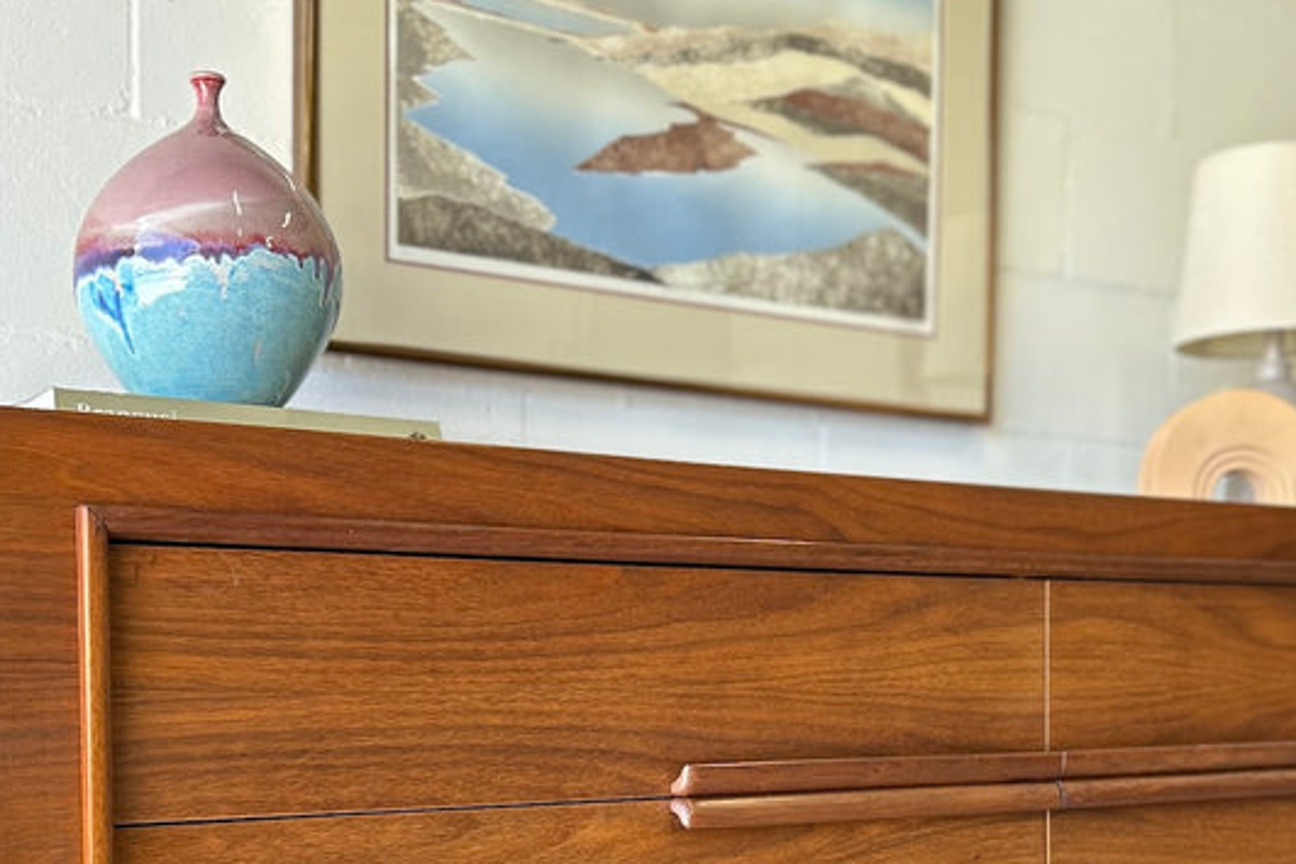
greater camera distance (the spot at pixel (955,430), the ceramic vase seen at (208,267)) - the spot at pixel (955,430)
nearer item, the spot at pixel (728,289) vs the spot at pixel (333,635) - the spot at pixel (333,635)
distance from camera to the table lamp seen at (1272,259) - 3.1 m
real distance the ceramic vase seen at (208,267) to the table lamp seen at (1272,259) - 1.5 m
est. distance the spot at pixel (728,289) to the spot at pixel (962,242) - 0.4 m
